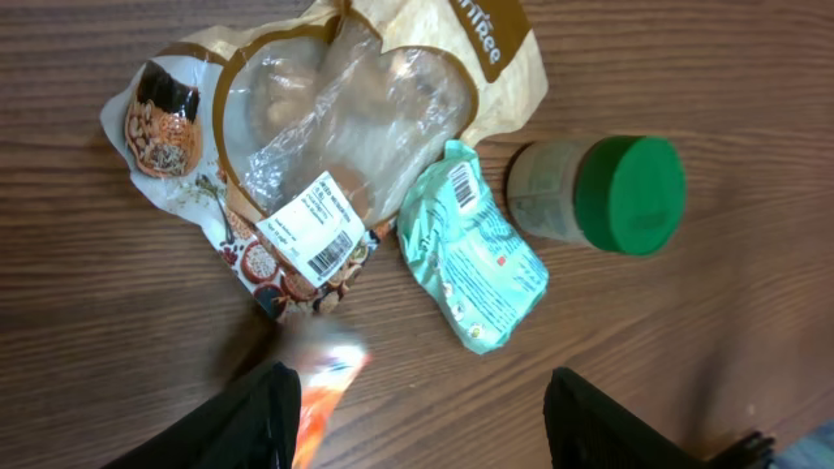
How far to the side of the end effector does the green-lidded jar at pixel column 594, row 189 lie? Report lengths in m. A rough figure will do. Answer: Probably 0.09 metres to the right.
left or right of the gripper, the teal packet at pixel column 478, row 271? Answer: Pretty sure it's right.
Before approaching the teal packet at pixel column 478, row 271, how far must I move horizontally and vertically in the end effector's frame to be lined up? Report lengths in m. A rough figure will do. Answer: Go 0.04 metres to the right and 0.06 metres down.
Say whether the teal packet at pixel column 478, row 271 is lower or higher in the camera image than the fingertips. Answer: In the camera image, the teal packet at pixel column 478, row 271 appears higher than the fingertips.
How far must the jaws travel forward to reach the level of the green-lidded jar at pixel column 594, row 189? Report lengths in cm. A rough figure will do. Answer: Looks like 14 centimetres.
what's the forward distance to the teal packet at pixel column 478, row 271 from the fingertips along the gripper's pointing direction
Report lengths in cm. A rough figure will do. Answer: 15 centimetres from the fingertips.
